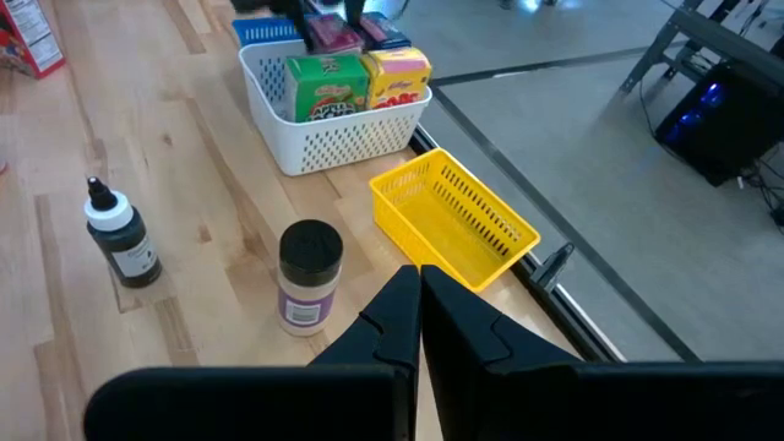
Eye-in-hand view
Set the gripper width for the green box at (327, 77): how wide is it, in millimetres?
78 mm
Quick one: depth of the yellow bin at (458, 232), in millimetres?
454 mm
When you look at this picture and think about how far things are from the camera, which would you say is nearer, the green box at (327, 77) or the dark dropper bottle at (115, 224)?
the dark dropper bottle
